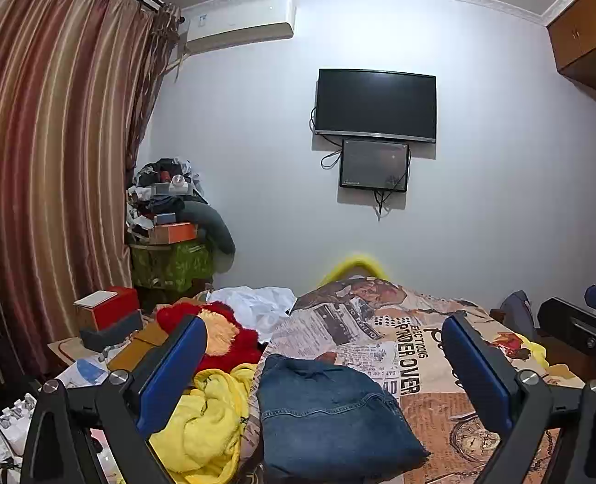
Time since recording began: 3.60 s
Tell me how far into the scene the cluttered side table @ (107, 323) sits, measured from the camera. 0.90 m
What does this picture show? A cluttered bedroom with a folded denim garment on a bed with a printed cover, seen between robot gripper arms.
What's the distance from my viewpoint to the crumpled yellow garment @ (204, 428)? 0.37 m
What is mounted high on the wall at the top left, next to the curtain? An air conditioner
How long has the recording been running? The recording has been running for 3.60 s.
